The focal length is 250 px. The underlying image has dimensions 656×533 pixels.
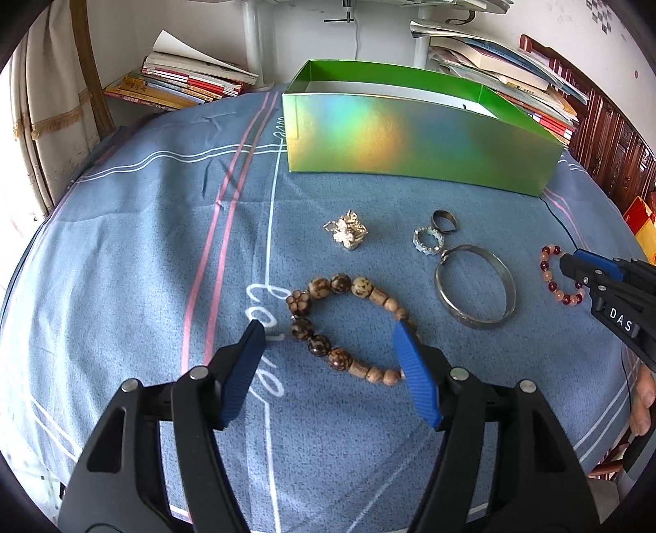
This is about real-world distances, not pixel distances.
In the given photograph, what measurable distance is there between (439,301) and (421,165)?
0.12m

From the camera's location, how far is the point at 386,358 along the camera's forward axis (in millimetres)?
118

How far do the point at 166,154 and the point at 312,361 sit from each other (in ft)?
0.96

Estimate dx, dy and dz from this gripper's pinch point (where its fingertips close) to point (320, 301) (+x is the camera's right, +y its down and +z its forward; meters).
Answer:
(-0.004, -0.012, 0.008)

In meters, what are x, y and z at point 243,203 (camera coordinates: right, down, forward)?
(-0.067, -0.045, 0.189)

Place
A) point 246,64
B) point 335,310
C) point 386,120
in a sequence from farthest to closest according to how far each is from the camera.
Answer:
1. point 246,64
2. point 386,120
3. point 335,310

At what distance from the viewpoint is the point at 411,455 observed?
87 millimetres

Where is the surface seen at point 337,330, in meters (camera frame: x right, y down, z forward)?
(0.005, 0.037, 0.128)

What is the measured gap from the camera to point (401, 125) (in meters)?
0.17

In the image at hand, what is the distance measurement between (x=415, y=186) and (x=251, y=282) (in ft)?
0.51

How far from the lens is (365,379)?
11.2 cm

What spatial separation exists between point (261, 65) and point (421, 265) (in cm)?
51.4

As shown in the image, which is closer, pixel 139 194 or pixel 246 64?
pixel 139 194

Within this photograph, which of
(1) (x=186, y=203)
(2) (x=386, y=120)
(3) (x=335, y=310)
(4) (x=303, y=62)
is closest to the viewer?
(3) (x=335, y=310)

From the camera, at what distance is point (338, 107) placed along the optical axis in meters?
0.16

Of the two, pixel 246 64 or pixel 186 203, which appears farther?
pixel 246 64

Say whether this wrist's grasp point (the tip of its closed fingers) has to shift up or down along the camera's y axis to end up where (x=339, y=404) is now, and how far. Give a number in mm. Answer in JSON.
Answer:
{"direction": "down", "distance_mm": 32}

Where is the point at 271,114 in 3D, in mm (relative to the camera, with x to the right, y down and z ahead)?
(-79, -207, 308)

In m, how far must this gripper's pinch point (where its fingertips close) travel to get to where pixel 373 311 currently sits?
0.03

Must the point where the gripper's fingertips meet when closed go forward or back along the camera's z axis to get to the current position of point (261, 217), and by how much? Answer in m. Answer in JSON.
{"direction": "forward", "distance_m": 0.049}

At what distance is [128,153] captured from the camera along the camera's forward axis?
281 mm

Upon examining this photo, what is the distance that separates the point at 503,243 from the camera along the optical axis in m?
0.17

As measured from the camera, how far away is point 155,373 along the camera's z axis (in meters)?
0.11

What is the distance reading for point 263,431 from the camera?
0.312 ft

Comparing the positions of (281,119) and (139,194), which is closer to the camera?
(139,194)

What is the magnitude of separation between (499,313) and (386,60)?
593 mm

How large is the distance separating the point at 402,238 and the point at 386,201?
39 mm
